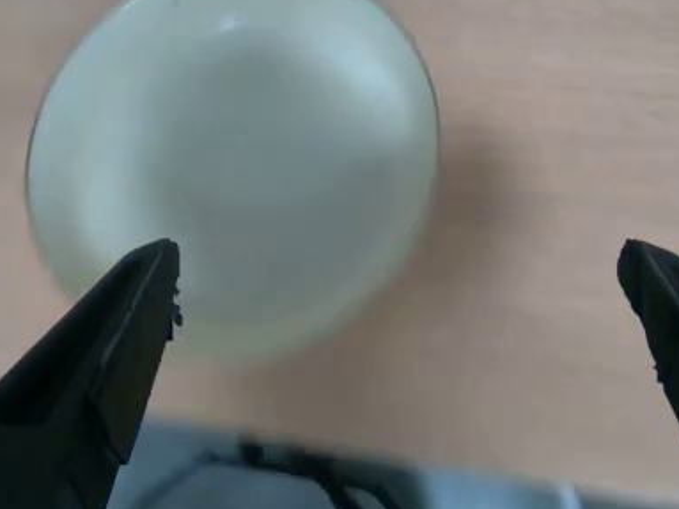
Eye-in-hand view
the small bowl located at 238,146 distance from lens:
221 mm
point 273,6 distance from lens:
227 mm
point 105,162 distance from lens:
225 mm
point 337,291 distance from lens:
211 mm
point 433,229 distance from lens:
211 mm
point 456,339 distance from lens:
202 mm
